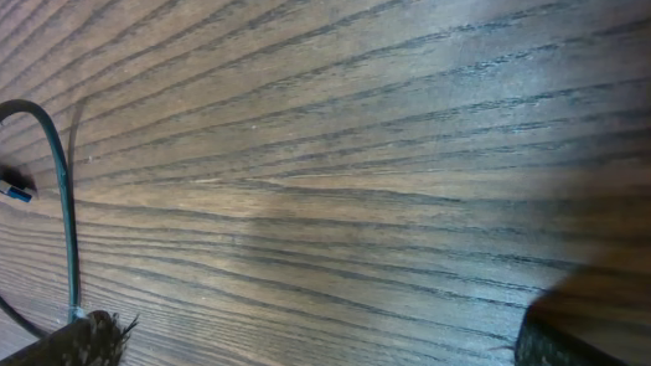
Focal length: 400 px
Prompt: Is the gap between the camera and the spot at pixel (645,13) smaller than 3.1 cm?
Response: no

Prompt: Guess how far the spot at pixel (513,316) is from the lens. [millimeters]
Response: Roughly 96 mm from the viewpoint.

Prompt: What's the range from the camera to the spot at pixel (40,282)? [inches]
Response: I'd say 9.5 in.

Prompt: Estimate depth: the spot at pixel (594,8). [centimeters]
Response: It's roughly 7.1 cm from the lens.

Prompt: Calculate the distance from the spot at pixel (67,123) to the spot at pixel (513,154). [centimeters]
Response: Roughly 17.2 cm.

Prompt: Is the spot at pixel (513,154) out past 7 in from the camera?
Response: no

